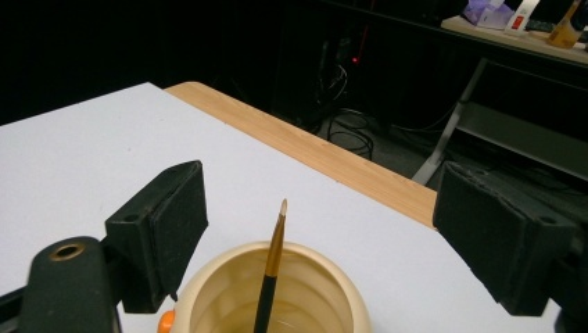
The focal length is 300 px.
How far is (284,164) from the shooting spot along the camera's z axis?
1.301 feet

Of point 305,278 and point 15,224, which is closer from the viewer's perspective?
point 305,278

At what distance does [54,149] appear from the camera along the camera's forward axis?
37.1 cm

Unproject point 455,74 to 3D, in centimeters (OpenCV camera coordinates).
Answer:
(88.1, -50.3, 161.6)

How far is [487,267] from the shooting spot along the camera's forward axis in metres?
0.078

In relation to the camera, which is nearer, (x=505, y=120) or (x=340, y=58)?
(x=505, y=120)

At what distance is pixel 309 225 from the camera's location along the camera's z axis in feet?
1.056

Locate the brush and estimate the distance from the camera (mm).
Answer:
[273, 268], 167 mm

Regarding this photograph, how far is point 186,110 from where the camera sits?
472 mm

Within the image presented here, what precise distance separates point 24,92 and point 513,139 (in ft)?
6.195

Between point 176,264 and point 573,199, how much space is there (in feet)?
6.872

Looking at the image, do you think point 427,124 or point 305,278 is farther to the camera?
point 427,124

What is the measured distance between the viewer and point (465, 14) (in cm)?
103.3

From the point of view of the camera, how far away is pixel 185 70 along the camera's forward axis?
133.6 cm

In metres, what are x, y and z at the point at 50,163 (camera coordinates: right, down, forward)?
(-0.285, -0.005, 0.352)

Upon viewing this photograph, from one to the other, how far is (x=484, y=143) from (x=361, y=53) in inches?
35.60

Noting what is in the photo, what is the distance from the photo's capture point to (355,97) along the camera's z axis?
6.424 ft

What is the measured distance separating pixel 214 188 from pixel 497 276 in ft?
1.015
